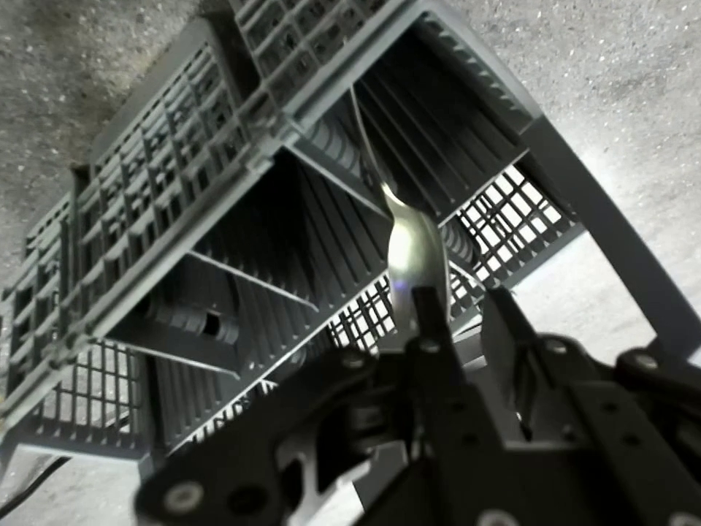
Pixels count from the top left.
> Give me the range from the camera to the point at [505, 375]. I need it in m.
I'd say 0.146 meters.
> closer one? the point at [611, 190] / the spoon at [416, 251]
The spoon at [416, 251] is closest.
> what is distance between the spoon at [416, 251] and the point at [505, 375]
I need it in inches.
Just about 2.2 inches.
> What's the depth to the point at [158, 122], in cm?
It's about 20.7 centimeters away.
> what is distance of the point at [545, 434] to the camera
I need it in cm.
I'd say 11.6 centimeters.
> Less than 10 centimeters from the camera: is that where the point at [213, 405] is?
no
